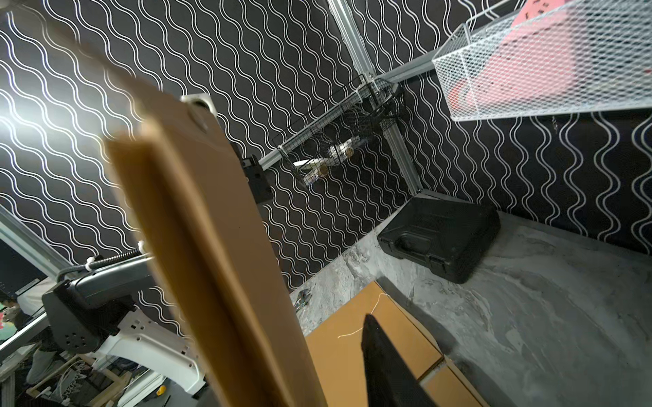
| depth order the surface at (467, 387) vs the surface at (51, 277) - farther | the surface at (51, 277) |
| sensor-to-surface at (425, 113) distance | 657 mm |
| measured distance the surface at (51, 277) to the surface at (77, 344) | 399 mm |
